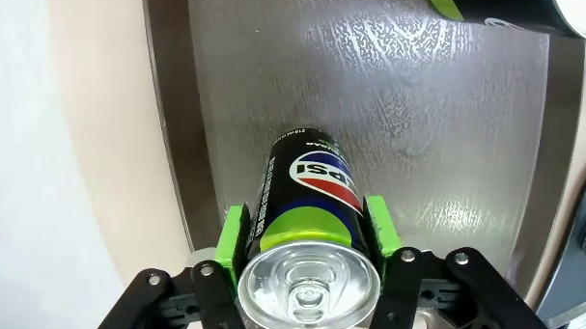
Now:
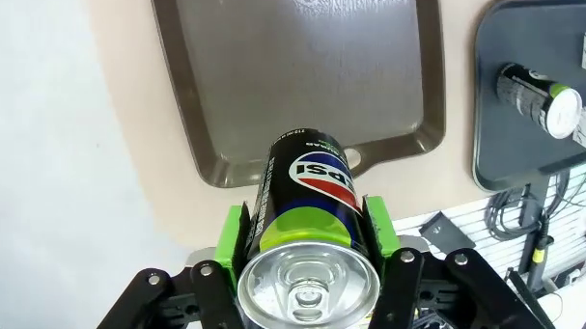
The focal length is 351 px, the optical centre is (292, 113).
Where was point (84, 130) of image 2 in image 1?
[67, 257]
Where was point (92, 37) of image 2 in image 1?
[71, 151]
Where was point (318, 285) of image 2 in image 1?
moved
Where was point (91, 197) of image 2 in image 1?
[78, 316]
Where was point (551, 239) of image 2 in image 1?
out of view
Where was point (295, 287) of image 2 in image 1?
moved
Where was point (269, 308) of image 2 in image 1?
moved
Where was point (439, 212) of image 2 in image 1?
hidden
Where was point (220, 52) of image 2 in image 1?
hidden
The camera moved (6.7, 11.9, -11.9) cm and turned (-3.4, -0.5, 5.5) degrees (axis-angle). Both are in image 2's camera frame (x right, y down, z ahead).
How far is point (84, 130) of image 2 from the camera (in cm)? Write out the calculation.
Same point in image 1: (67, 257)
Lens distortion: too large to triangulate
Depth ≈ 39.5 cm
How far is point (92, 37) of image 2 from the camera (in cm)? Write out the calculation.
Same point in image 1: (71, 151)
Lens distortion: too large to triangulate
Depth ≈ 35.2 cm
